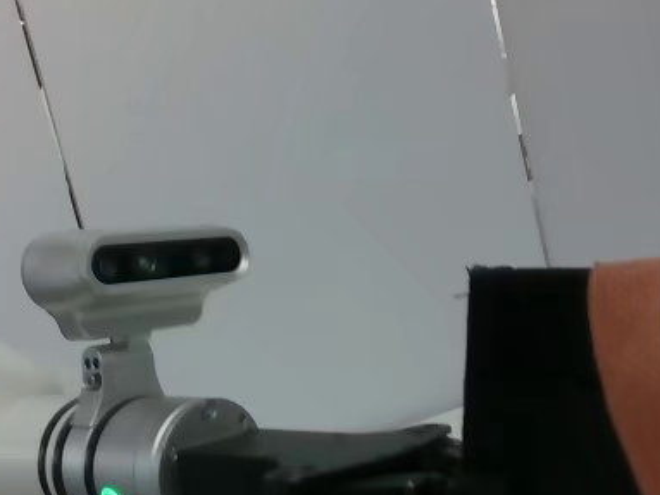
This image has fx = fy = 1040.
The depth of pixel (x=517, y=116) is ninety-five centimetres.
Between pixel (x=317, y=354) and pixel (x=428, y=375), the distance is eleven centimetres.
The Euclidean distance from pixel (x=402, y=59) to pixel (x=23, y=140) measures thirty-two centimetres.
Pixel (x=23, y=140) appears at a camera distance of eighty-three centimetres.
